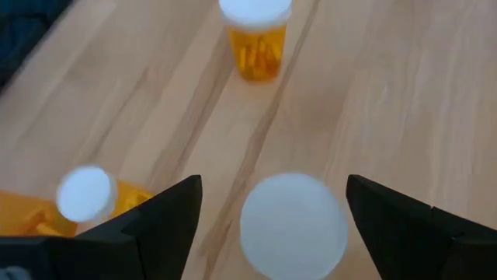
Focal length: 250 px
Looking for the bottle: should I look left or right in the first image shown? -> left
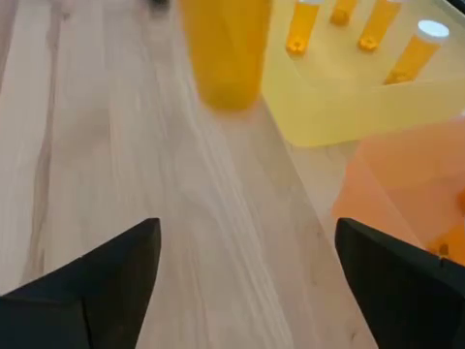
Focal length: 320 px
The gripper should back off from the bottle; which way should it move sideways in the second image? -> left
